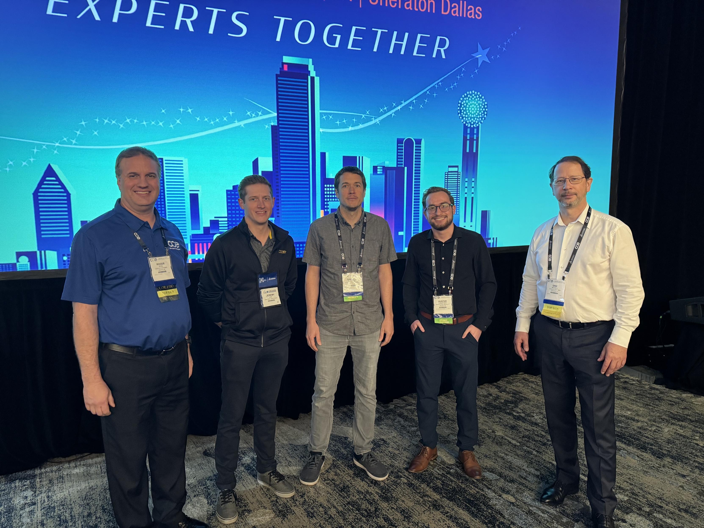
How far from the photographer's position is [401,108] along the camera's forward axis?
3.46m

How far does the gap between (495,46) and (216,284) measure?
10.6 ft

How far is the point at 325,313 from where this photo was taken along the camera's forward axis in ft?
7.81

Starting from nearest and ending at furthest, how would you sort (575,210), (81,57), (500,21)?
(575,210)
(81,57)
(500,21)

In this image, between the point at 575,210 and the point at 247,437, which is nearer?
the point at 575,210

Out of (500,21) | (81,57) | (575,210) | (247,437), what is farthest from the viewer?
(500,21)

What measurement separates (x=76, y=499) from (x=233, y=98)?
2544mm

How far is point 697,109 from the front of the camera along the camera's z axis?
4445mm

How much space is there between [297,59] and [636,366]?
14.7 ft

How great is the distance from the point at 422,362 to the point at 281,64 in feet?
7.32

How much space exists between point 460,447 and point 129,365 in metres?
1.88

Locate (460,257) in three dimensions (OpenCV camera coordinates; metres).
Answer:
(0.62, -0.04, 2.47)

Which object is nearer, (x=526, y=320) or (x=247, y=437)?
(x=526, y=320)

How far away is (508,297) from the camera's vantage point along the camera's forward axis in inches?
164

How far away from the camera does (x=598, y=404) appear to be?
199 cm

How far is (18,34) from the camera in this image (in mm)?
2373

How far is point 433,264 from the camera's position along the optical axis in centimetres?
249

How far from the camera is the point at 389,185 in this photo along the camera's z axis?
137 inches

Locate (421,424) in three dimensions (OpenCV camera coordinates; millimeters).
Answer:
(412, 952, 2580)

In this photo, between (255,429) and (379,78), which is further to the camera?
(379,78)

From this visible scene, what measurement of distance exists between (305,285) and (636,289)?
61.8 inches

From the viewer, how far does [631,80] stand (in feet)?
14.2

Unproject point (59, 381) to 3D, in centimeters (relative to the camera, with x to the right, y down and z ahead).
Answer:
(-182, 73, 270)
